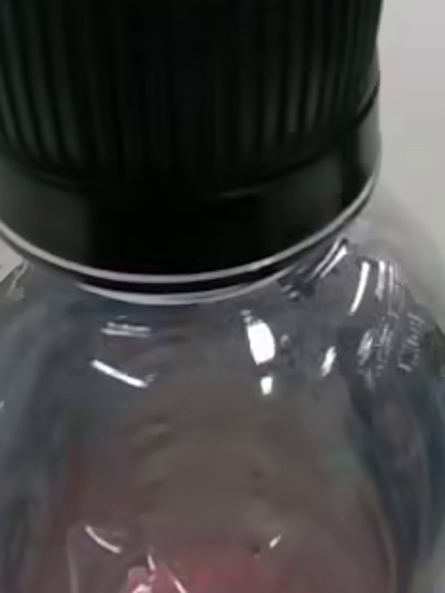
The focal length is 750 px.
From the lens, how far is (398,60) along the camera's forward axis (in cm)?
33.2

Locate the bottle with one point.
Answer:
[191, 404]

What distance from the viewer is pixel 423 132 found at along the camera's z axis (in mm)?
359

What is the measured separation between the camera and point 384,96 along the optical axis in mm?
336

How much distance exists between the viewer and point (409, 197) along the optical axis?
1.221 ft
